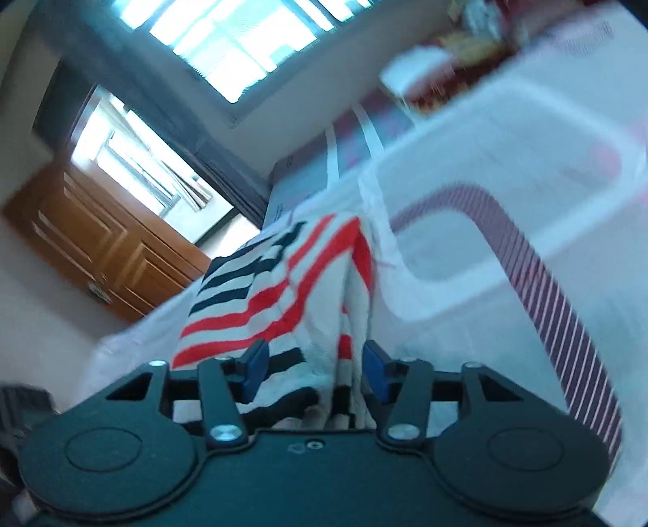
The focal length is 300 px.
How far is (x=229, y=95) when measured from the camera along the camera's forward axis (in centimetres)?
161.0

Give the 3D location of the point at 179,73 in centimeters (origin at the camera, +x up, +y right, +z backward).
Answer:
(126.2, -86.9, -140.0)

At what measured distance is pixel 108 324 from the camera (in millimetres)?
1751

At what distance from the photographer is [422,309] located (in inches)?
7.16

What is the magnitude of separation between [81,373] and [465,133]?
87.82 inches

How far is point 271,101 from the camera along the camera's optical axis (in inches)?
61.94

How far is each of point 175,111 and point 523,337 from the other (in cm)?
196.0

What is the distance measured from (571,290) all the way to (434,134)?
232mm

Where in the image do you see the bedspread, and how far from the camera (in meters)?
[506, 170], 0.191 meters

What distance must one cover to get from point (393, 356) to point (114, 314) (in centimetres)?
224.6

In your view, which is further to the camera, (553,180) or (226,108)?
(226,108)

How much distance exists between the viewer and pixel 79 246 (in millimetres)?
1627

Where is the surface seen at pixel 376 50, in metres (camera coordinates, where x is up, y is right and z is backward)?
(1.291, 0.324, -1.336)

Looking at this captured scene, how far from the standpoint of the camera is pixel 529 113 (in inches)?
7.87

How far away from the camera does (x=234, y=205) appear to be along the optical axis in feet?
6.541

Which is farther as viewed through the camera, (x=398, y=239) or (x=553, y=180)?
(x=398, y=239)

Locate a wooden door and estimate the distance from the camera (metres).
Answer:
[101,243], 1.788 metres

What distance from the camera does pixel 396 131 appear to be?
1033mm

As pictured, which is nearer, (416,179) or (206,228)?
(416,179)
